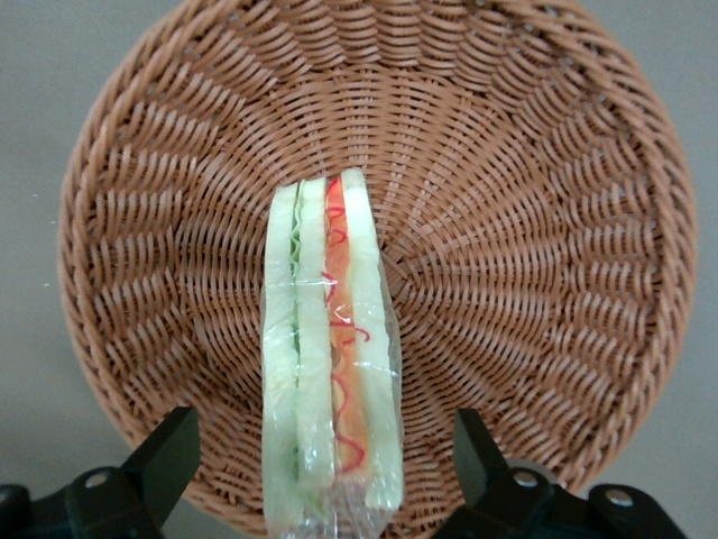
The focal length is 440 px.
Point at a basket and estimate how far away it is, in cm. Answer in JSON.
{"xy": [539, 215], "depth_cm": 23.0}
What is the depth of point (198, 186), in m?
0.23
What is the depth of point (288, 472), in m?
0.15
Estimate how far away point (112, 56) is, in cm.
23.3
